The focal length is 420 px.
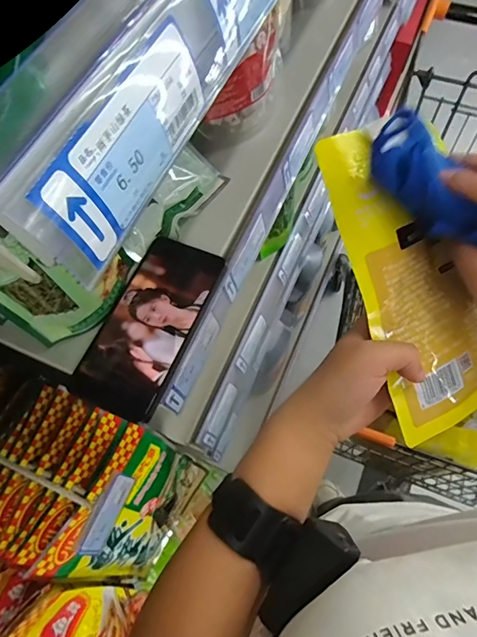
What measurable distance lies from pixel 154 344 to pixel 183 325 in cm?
3.0

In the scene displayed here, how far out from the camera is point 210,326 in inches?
15.55

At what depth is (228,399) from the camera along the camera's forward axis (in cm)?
62.7

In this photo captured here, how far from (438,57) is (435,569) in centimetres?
87.9

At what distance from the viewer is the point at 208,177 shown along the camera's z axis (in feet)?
1.439

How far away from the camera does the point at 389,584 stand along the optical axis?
19.3 centimetres

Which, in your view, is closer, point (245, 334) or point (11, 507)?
point (11, 507)

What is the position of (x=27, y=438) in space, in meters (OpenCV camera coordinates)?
(-0.259, 0.147, 0.513)

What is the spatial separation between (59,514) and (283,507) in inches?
13.21

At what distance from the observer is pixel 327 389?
0.280m

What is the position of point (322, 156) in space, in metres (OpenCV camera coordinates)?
(0.053, -0.102, 0.262)

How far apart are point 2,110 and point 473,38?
36.28 inches

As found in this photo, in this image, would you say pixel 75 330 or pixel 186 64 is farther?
pixel 75 330

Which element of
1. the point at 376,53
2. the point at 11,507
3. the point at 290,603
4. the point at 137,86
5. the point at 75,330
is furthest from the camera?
the point at 376,53

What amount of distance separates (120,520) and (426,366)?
0.440 meters

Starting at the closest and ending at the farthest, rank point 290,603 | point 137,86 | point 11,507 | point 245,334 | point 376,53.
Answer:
point 137,86 → point 290,603 → point 11,507 → point 245,334 → point 376,53

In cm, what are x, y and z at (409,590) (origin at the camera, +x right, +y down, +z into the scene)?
(7.6, 12.2, 18.7)

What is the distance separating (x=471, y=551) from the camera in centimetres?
20.4

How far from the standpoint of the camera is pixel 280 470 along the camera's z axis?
10.89 inches

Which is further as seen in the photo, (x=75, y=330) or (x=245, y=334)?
(x=245, y=334)

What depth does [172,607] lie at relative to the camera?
10.27 inches

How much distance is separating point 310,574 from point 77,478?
0.334 metres

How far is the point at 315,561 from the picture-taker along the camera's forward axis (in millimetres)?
253
